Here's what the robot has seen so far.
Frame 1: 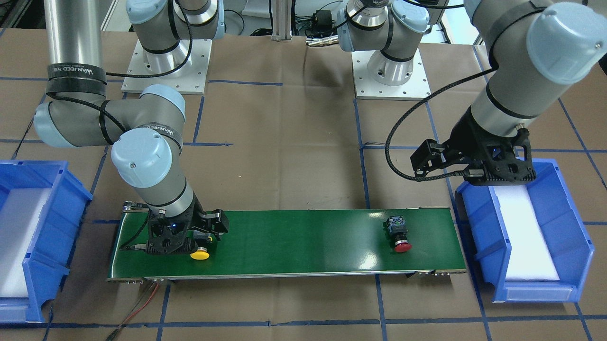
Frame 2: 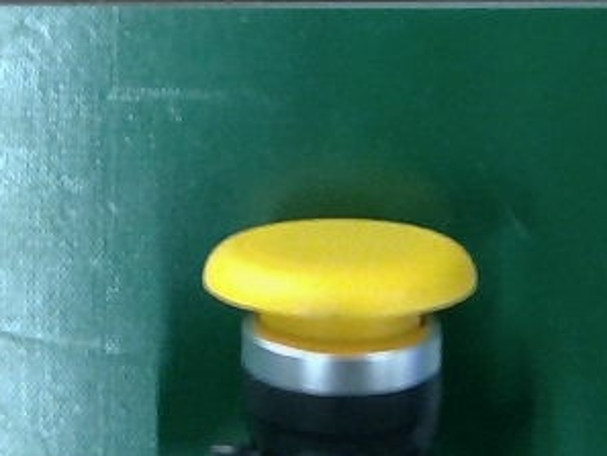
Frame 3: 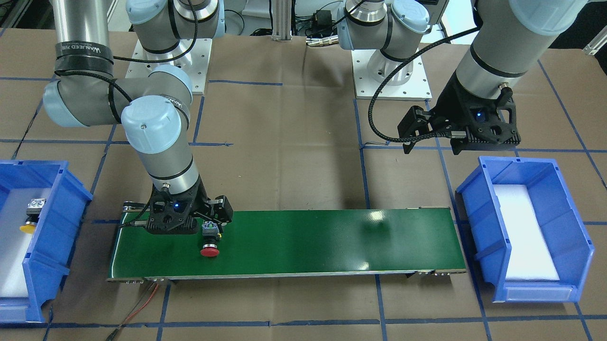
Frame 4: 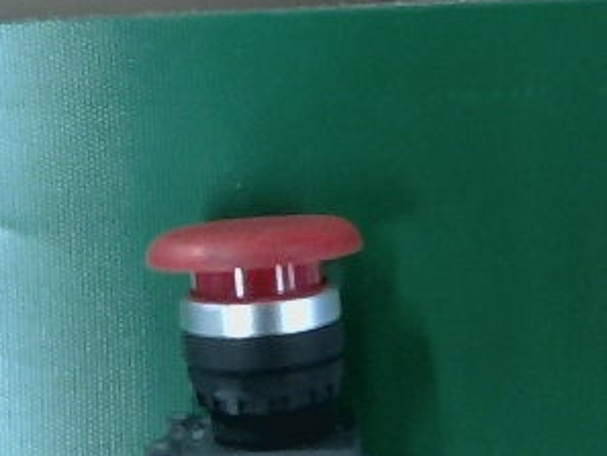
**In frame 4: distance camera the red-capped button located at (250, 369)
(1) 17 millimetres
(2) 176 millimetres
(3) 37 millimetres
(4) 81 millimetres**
(2) 176 millimetres

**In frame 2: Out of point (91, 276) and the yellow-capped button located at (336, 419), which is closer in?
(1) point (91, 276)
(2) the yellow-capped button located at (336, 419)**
(2) the yellow-capped button located at (336, 419)

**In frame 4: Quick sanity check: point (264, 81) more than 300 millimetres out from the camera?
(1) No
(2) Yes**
(1) No

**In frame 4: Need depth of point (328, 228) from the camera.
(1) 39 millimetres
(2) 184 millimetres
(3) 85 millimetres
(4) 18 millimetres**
(2) 184 millimetres

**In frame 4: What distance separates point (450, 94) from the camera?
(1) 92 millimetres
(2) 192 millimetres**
(2) 192 millimetres

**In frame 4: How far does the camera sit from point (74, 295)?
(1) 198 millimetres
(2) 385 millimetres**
(1) 198 millimetres

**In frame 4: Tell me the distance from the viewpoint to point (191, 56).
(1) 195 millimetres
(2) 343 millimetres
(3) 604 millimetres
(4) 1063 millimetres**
(1) 195 millimetres

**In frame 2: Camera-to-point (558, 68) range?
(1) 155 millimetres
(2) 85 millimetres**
(1) 155 millimetres

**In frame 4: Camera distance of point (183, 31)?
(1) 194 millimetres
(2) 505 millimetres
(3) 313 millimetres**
(1) 194 millimetres

